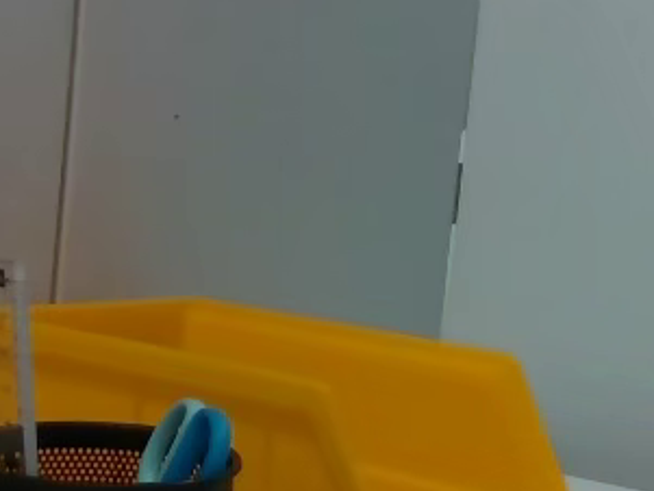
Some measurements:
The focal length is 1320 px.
Input: So how far away from us is the spot at (489, 109) in this picture? Reply in plain English.
Output: Close to 955 mm.
Input: What distance separates the spot at (142, 394) from the camera? Reply in plain English.
Output: Looks like 492 mm.
Input: how far is it the spot at (170, 457) to the spot at (142, 394)
Reply in plain English.
Output: Roughly 94 mm in a straight line.
Input: Report the depth value at the spot at (342, 233). Reply in plain English.
Output: About 831 mm.
Input: distance camera the spot at (429, 90)
Reply in plain English.
Output: The spot at (429, 90) sits about 905 mm away.
Input: Which of the spot at (287, 255) and the spot at (42, 72) is the camera farther from? Reply in plain English.
Output: My answer is the spot at (287, 255).
